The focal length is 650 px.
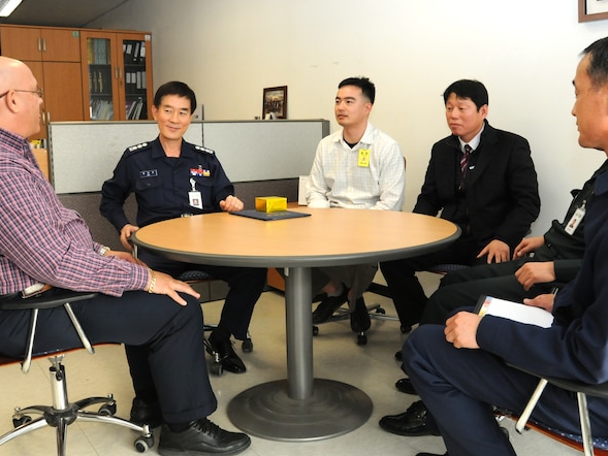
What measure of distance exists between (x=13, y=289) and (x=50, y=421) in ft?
1.63

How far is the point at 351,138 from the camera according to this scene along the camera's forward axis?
140 inches

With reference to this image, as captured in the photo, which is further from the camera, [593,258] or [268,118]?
[268,118]

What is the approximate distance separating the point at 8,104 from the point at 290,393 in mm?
1496

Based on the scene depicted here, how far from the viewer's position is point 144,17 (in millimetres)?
7865

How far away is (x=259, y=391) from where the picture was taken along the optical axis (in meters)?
2.80

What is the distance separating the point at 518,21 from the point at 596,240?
224 cm

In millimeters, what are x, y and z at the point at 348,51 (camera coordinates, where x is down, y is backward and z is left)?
(-1240, -4508, -312)

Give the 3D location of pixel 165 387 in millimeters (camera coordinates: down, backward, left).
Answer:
(535, -2212, 463)

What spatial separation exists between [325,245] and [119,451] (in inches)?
41.7

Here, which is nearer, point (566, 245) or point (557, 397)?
point (557, 397)

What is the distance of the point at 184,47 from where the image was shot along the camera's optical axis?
6920mm

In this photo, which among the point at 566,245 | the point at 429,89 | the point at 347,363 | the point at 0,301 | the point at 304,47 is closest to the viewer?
the point at 0,301

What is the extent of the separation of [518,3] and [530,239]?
132 centimetres

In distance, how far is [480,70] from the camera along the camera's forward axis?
3511 millimetres

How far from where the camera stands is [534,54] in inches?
126

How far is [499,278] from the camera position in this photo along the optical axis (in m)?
2.46

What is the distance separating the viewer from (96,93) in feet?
25.8

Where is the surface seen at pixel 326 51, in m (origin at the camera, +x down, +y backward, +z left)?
(-1.30, -4.73, -0.17)

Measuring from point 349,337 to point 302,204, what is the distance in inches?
36.5

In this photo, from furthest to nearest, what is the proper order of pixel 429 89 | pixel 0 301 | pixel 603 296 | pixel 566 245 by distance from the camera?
pixel 429 89 > pixel 566 245 > pixel 0 301 > pixel 603 296

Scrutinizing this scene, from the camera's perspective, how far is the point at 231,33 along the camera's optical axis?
597 cm

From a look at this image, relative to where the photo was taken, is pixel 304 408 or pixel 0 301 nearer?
pixel 0 301
